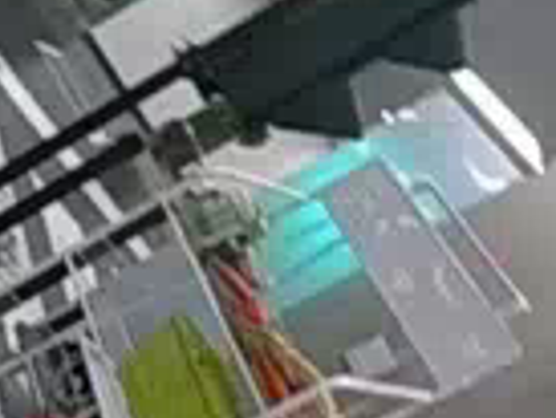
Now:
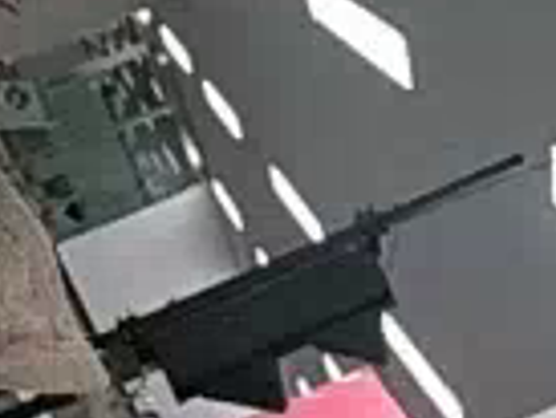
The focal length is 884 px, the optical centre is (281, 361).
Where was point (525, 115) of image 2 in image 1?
out of view
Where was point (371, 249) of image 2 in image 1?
out of view
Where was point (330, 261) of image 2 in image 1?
out of view
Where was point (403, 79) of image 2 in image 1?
out of view
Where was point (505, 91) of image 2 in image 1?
out of view
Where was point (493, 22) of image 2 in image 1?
out of view
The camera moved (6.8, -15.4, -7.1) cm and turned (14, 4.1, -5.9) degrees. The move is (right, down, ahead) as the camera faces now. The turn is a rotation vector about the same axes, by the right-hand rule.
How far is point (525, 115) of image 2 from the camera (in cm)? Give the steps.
Same point in image 1: out of view, so can't triangulate
Depth by eye ≈ 324.6 cm
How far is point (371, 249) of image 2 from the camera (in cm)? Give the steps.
Same point in image 1: out of view, so can't triangulate
Depth by eye ≈ 262.8 cm
